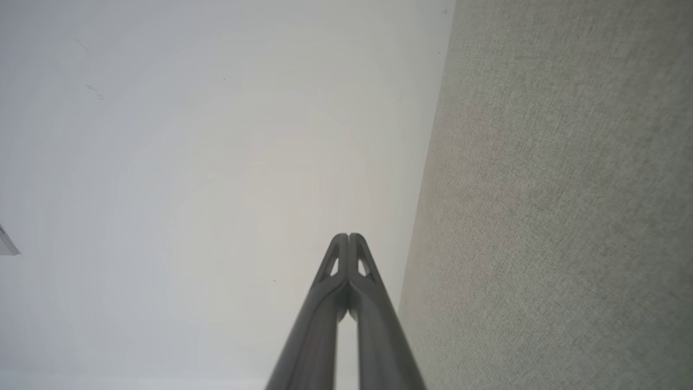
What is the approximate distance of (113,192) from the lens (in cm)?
50.4

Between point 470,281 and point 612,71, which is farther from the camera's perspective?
point 470,281

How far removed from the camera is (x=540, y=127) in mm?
160

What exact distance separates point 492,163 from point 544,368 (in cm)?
14.2

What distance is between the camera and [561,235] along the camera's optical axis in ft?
0.477

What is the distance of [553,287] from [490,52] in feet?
0.599

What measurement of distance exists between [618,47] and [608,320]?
4.98 inches

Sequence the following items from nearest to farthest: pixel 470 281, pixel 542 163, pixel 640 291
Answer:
pixel 640 291 < pixel 542 163 < pixel 470 281

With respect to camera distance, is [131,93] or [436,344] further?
[131,93]

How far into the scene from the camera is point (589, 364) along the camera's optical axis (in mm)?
128

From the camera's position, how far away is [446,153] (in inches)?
12.04

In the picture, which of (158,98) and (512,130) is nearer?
(512,130)

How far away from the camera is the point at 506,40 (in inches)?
7.61

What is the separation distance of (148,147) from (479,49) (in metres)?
0.540

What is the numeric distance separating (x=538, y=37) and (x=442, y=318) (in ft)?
0.942

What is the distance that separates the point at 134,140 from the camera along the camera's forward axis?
1.539 ft

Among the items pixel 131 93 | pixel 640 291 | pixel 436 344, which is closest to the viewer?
pixel 640 291

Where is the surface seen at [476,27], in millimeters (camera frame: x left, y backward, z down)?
(-122, -241, -156)

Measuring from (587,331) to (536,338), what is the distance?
0.128ft

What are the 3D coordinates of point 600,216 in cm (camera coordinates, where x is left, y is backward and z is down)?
(-12.3, -12.3, 1.0)

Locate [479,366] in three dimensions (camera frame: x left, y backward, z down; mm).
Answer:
(-117, -227, 149)

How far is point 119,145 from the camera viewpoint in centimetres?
47.0

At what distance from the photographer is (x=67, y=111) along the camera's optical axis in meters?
0.442
